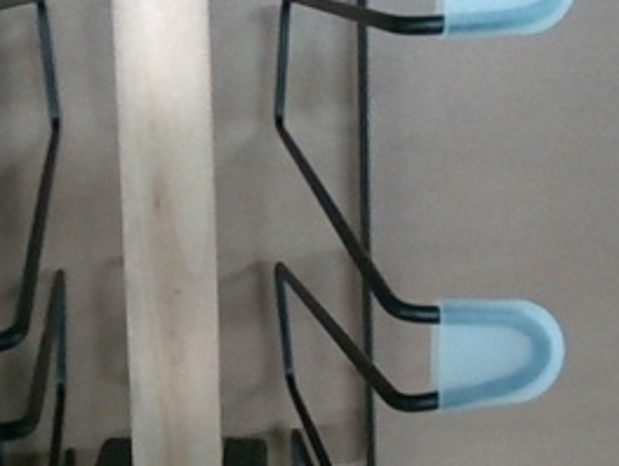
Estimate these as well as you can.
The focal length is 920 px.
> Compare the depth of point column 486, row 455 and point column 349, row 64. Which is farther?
point column 486, row 455
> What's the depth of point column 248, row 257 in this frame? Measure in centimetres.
31.9 cm
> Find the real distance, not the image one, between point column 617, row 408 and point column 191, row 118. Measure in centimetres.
27.6 cm
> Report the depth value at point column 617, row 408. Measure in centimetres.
35.7 cm
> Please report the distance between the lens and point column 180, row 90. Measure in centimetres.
12.6 cm
